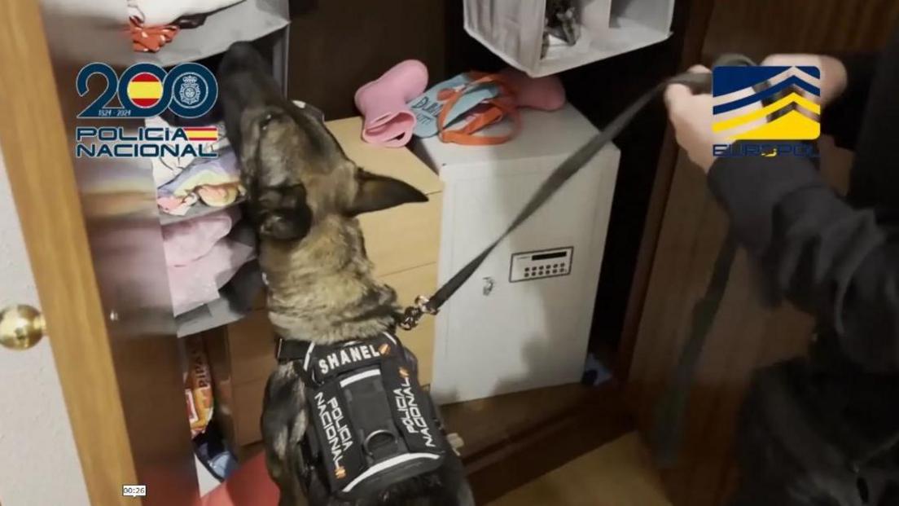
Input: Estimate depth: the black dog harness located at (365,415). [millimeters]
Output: About 1765 mm
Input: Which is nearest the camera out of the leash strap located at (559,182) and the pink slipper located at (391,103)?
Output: The leash strap
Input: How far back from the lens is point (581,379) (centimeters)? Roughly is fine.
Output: About 267 cm
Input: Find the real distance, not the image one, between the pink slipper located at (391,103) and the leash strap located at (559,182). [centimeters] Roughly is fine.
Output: About 74 cm
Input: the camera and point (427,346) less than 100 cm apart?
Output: Nope
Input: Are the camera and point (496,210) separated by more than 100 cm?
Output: Yep
